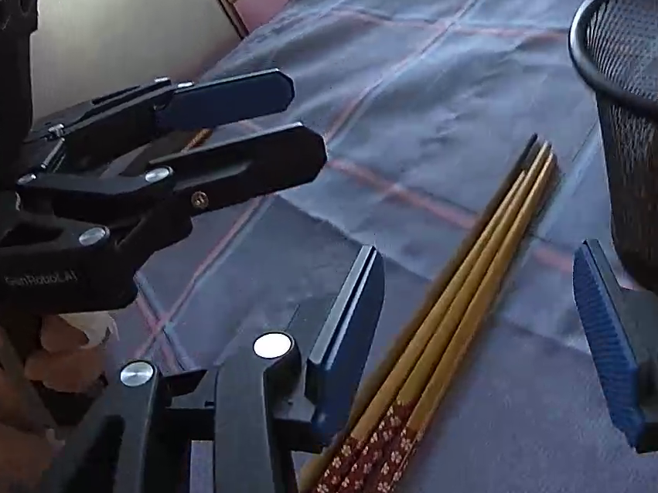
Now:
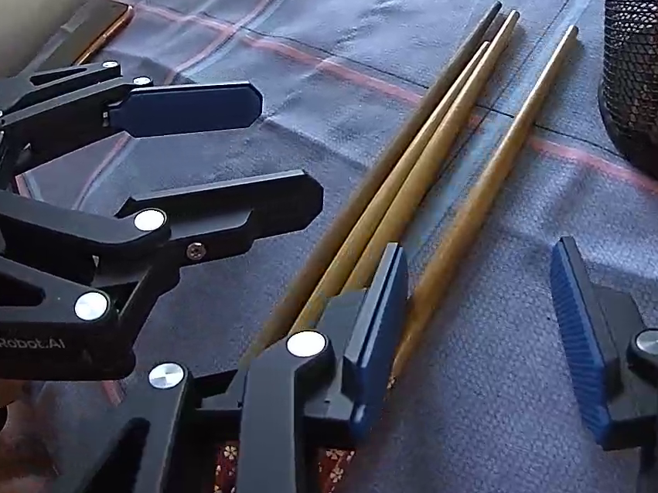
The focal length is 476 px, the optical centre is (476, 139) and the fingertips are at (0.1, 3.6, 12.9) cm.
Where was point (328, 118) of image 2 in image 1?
[398, 238]
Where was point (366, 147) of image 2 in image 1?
[429, 264]
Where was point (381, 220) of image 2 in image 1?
[438, 326]
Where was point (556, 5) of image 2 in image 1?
[583, 131]
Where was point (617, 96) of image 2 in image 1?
[620, 226]
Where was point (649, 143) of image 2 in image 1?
[646, 263]
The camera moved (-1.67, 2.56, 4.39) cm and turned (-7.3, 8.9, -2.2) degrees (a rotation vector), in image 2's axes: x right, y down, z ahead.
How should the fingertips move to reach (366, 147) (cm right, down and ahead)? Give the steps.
Same point in image 1: (429, 264)
Lens distortion: too large to triangulate
Estimated depth ≈ 16.5 cm
Right of the camera = (x - centre x) * depth / focal length = (366 - 476) * 16.5 / 476 = -3.8 cm
Down from the camera = (y - centre y) * depth / focal length = (147 - 139) * 16.5 / 476 = 0.3 cm
Offset = (right, down, depth) - fingertips = (-3.8, 0.3, 16.5) - (0.1, 3.6, 12.9) = (-3.9, -3.3, 3.6) cm
If I closed now, would that point be between the fingertips? no
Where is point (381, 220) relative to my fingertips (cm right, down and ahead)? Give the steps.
Same point in image 1: (438, 326)
Lens distortion: too large to triangulate
Estimated depth ≈ 13.9 cm
Right of the camera = (x - centre x) * depth / focal length = (381 - 476) * 13.9 / 476 = -2.8 cm
Down from the camera = (y - centre y) * depth / focal length = (220 - 139) * 13.9 / 476 = 2.4 cm
Offset = (right, down, depth) - fingertips = (-2.8, 2.4, 13.9) - (0.1, 3.6, 12.9) = (-2.9, -1.2, 1.0) cm
If I closed now, would that point be between the fingertips? maybe
